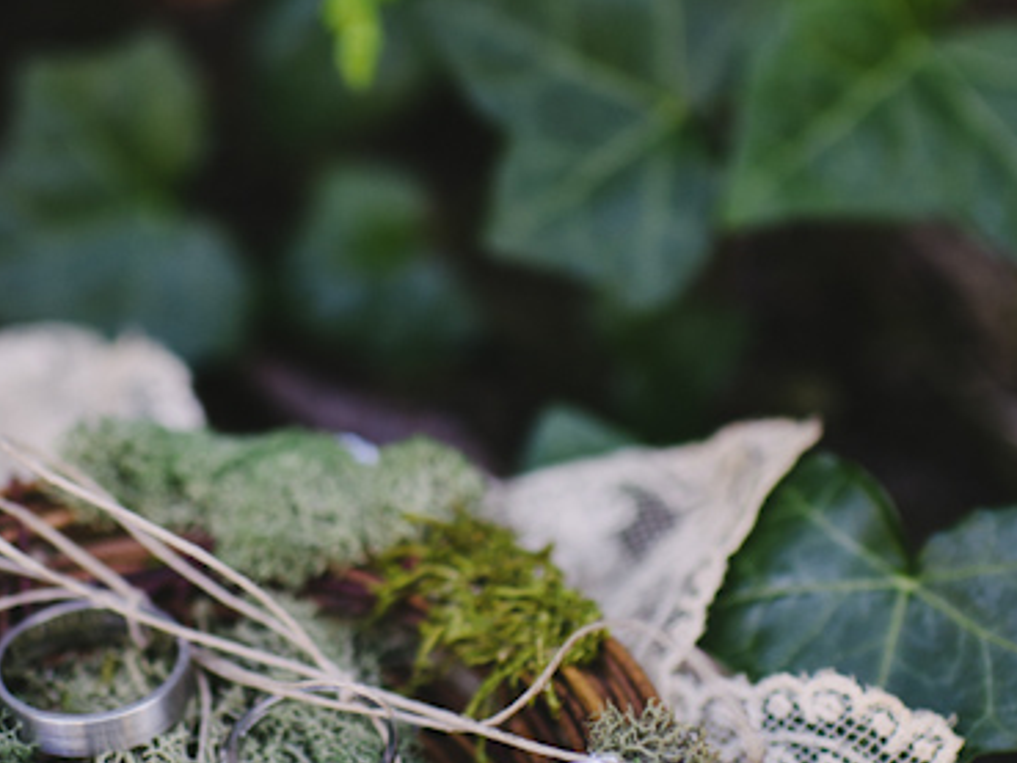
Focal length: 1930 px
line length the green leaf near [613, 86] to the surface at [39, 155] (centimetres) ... 9.3
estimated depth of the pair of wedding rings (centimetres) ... 20.4
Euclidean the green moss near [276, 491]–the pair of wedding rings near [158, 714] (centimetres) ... 3.1
